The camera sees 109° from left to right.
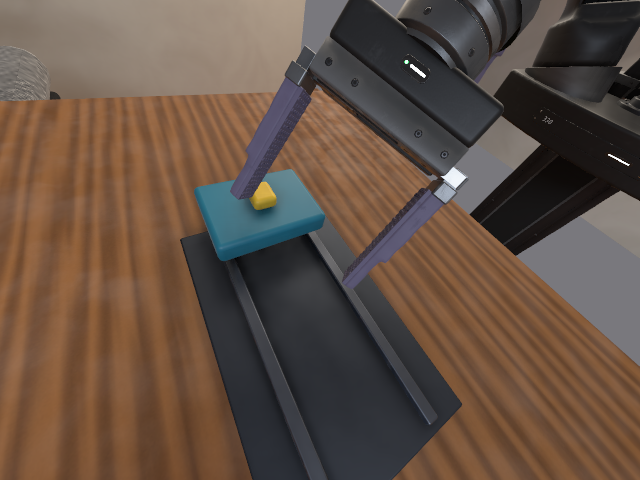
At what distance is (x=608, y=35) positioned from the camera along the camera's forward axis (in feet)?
1.39

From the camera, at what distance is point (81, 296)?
0.21m

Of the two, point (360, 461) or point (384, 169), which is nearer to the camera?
point (360, 461)

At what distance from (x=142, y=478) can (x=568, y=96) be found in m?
0.82

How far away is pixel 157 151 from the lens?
0.34 m

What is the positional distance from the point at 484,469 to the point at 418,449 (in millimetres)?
56

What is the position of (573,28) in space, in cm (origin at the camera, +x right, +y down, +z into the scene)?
(48.8, -40.7, 44.3)

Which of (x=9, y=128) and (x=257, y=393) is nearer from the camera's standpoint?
(x=257, y=393)

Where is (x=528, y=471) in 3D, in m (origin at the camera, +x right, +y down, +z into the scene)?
(0.173, 0.192, 0.191)

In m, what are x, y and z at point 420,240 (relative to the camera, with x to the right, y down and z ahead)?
(0.143, 0.001, 0.327)

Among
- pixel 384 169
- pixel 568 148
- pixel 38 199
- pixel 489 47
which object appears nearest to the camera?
pixel 489 47

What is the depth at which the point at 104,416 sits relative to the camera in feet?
0.54

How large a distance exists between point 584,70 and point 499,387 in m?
0.63

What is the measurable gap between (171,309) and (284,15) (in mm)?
2337

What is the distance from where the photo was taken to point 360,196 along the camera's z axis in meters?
0.36

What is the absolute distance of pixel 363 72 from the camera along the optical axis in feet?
0.46

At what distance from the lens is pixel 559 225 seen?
72.7 cm

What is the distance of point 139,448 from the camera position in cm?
15.8

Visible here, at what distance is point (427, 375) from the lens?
0.22 metres

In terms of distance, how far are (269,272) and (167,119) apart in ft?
1.11

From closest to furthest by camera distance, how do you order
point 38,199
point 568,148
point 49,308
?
point 49,308 < point 38,199 < point 568,148

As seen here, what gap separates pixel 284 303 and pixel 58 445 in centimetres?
17.5

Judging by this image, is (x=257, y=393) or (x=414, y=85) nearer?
(x=414, y=85)
